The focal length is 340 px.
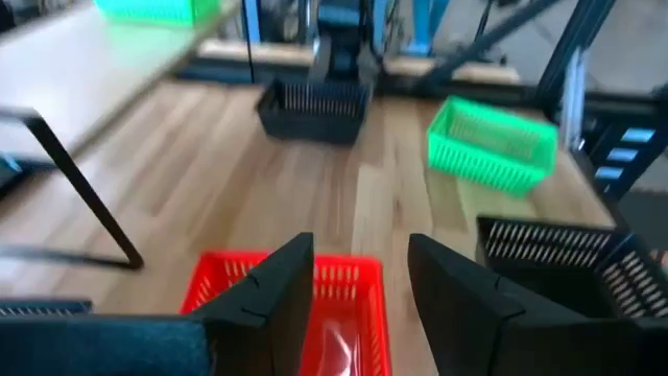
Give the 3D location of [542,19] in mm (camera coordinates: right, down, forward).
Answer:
(362, -302, 588)

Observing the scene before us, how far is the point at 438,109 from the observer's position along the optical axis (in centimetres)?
60.6

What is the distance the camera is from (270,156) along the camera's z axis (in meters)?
0.484

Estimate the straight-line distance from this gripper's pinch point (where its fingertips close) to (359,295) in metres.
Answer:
0.215

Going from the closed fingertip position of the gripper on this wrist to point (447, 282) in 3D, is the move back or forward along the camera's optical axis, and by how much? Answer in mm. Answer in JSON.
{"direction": "back", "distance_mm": 31}

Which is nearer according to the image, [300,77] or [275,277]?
[275,277]

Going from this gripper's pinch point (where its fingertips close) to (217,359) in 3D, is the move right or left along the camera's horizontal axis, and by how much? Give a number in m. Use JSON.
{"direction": "left", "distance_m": 0.023}

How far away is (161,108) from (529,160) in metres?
0.586

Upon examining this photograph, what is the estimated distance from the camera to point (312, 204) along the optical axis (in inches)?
16.50

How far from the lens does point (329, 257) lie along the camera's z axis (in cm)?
29.2

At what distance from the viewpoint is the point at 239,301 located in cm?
6.3

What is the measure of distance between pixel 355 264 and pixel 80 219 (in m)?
0.324

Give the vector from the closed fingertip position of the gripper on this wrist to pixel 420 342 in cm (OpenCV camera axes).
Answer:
(6.4, 11.5, 19.0)

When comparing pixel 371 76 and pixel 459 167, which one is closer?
pixel 459 167

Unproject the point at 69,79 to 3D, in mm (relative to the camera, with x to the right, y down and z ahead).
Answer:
(-245, -102, 307)

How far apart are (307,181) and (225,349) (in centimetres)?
41.3

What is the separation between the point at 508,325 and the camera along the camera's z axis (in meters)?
0.057

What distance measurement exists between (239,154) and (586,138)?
0.637m

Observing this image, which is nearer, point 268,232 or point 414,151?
point 268,232

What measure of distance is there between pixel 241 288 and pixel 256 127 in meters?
0.496

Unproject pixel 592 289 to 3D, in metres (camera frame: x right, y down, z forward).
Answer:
(0.265, 0.102, 0.345)

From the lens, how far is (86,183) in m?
0.253

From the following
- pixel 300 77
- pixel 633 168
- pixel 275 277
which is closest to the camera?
pixel 275 277

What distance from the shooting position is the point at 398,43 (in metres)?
0.572

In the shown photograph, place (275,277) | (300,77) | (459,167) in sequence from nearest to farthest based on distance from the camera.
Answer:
1. (275,277)
2. (459,167)
3. (300,77)

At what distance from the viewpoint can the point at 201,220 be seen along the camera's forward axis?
0.390m

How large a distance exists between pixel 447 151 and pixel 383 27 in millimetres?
242
